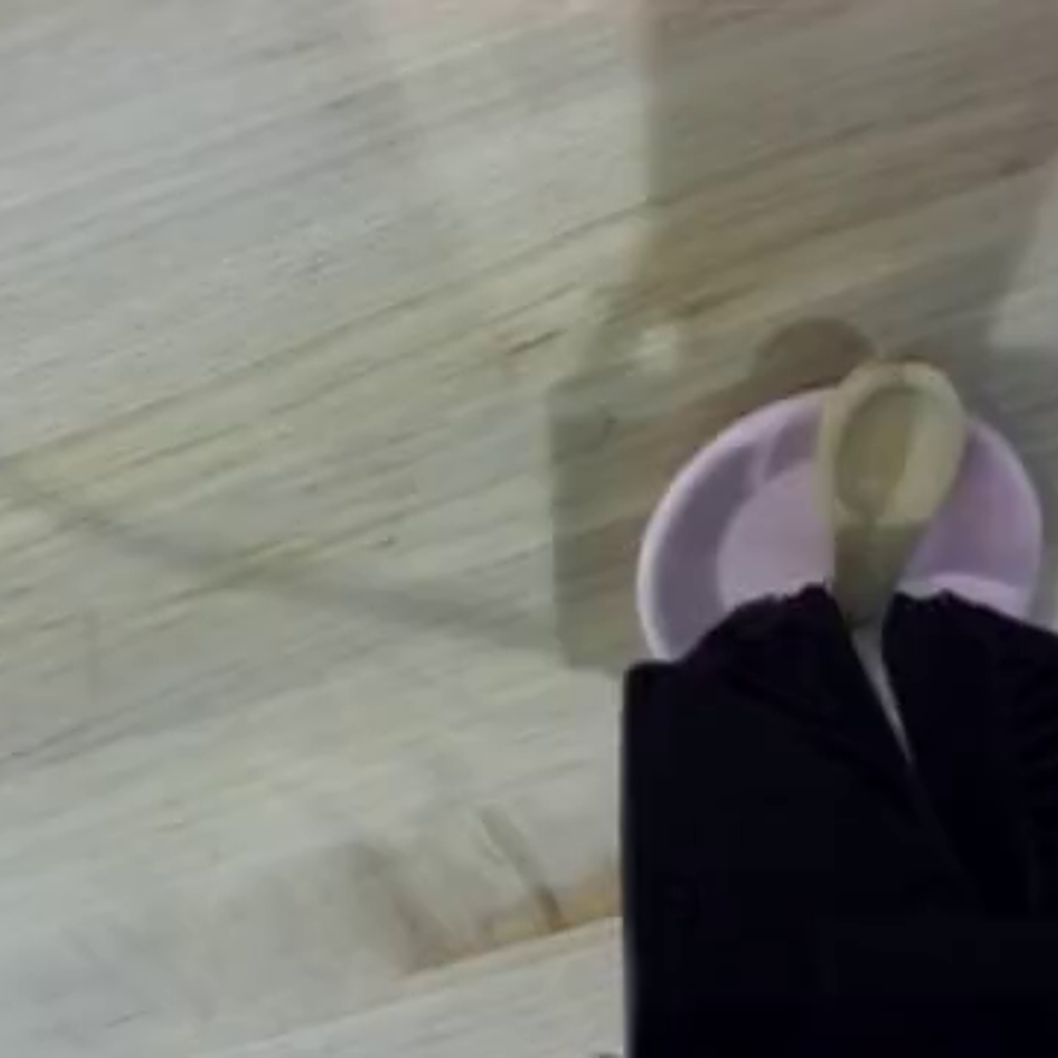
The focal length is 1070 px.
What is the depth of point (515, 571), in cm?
21.5
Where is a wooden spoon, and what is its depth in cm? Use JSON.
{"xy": [889, 468], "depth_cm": 19.2}
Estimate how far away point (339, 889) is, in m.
0.253
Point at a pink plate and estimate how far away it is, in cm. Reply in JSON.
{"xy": [718, 530], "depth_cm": 20.9}
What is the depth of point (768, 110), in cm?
17.7
